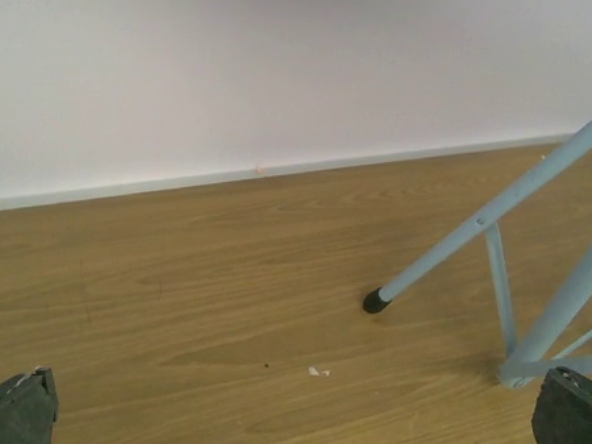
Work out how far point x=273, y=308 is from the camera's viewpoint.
47.3cm or so.
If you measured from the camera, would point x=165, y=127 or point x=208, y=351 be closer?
Going with point x=208, y=351.
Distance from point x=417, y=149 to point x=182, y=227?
I'd say 36.4cm.
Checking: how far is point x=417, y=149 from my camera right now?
Roughly 72.9cm.
